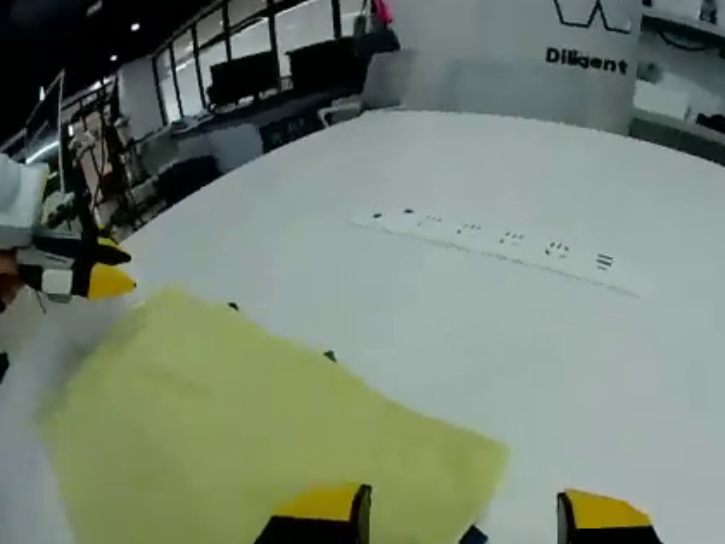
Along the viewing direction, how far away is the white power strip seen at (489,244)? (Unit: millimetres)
302 millimetres.
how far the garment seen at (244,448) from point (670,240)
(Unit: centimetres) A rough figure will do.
40 centimetres.
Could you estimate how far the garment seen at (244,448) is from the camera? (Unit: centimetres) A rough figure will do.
18 centimetres.
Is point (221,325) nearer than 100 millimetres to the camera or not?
Nope.
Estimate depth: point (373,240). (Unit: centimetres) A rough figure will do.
34 centimetres.
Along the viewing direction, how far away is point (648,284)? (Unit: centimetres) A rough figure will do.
22 centimetres.
